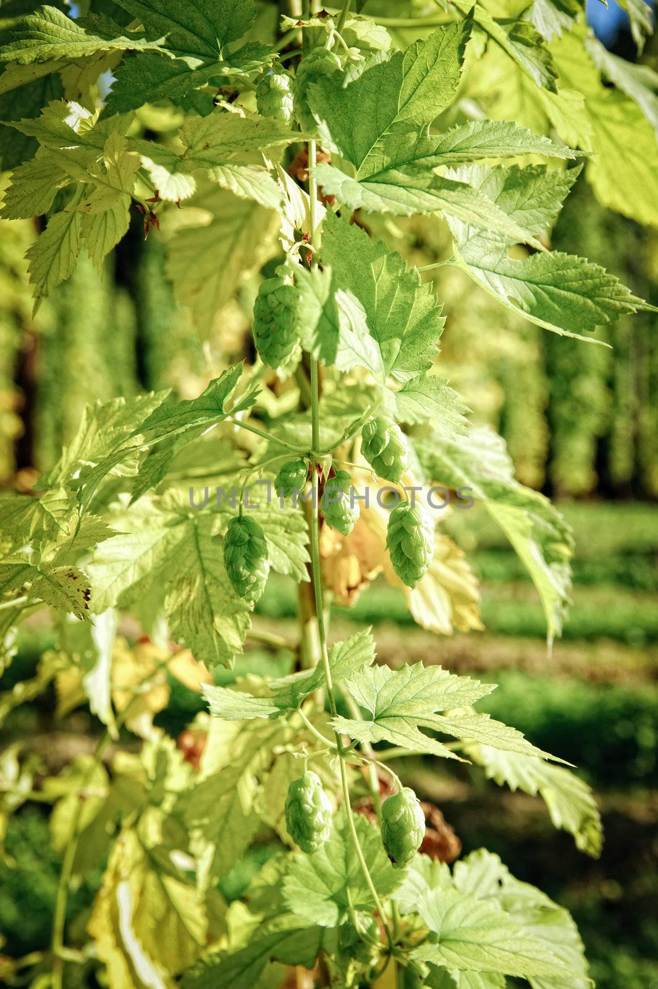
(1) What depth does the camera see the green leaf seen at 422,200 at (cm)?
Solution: Roughly 47.1 cm from the viewpoint.
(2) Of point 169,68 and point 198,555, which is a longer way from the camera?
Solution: Point 198,555 is the more distant one.
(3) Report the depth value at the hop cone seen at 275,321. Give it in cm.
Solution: 49.4 cm from the camera.
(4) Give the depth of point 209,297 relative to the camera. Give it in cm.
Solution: Somewhere near 73.8 cm.
